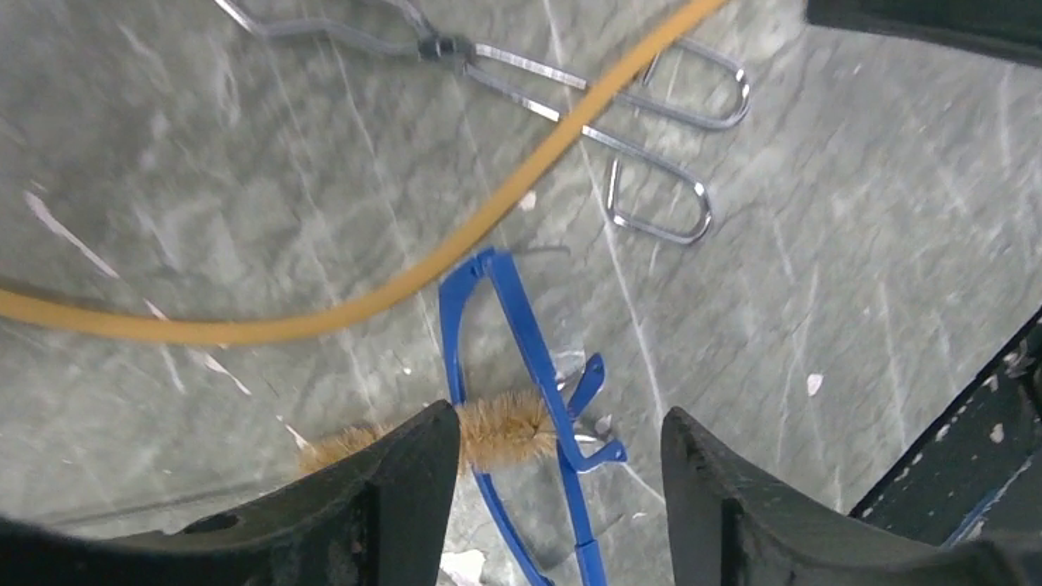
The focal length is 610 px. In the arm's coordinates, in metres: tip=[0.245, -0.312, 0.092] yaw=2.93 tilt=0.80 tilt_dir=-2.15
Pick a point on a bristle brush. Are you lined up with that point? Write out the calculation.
Bristle brush: at (489, 430)
Spot straight below the gripper: (488, 354)
Error right in the image ~ -0.004 m
Error up in the image ~ -0.023 m
Image right, in the arm's axes = (cos(yaw), sin(yaw)) = (cos(2.93), sin(2.93)) = (-0.978, 0.210)
Image up, in the arm's axes = (-sin(yaw), cos(yaw)) = (-0.210, -0.978)
Move = error right * image right + error up * image up = -0.004 * (-0.978, 0.210) + (-0.023) * (-0.210, -0.978) = (0.009, 0.022) m
New position = tip + move = (0.245, -0.312) + (0.009, 0.022) = (0.254, -0.290) m
Distance to move = sqrt(0.009**2 + 0.022**2) = 0.024 m
Lined up (within 0.02 m)? 0.024 >= 0.02, so no
